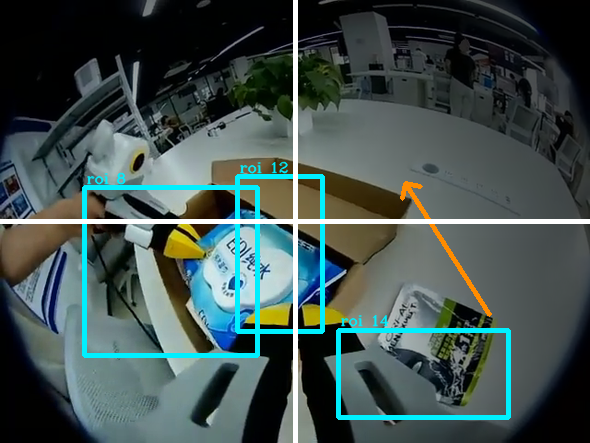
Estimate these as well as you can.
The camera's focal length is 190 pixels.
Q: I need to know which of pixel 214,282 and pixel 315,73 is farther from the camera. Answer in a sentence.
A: Pixel 315,73 is farther.
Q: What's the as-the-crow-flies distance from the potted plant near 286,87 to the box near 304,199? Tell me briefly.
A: Around 396 mm.
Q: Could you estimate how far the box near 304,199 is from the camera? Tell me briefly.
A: Somewhere near 295 mm.
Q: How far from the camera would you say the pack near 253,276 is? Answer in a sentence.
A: I'd estimate 153 mm.
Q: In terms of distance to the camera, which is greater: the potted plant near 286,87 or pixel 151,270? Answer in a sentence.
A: The farther one is the potted plant near 286,87.
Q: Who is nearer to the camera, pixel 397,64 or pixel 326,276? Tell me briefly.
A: Going with pixel 326,276.
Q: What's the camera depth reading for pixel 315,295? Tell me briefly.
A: Depth: 125 mm.
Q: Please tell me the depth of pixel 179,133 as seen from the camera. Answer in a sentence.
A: The camera is 4302 mm from pixel 179,133.
